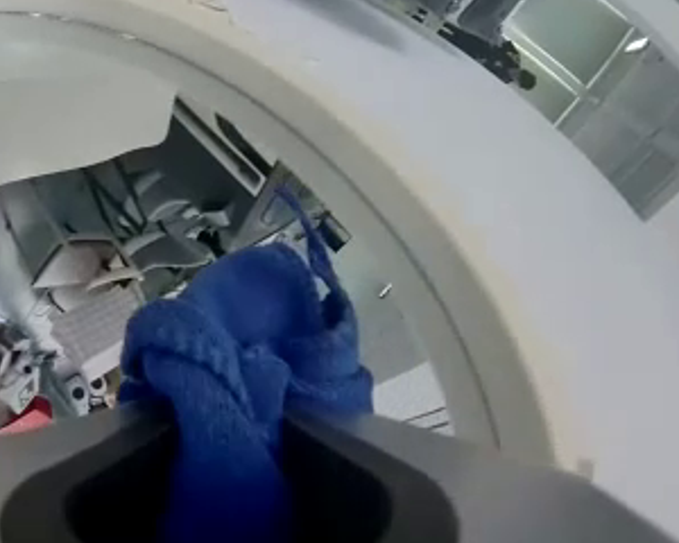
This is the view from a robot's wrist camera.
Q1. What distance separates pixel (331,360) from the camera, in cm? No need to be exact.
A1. 11 centimetres

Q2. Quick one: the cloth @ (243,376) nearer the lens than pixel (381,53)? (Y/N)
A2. Y

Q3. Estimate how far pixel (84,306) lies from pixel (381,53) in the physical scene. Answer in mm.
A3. 2583 millimetres

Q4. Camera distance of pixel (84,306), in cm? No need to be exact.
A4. 211 centimetres

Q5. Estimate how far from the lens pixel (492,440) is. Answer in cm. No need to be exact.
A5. 19 centimetres

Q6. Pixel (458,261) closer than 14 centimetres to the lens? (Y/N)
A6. N

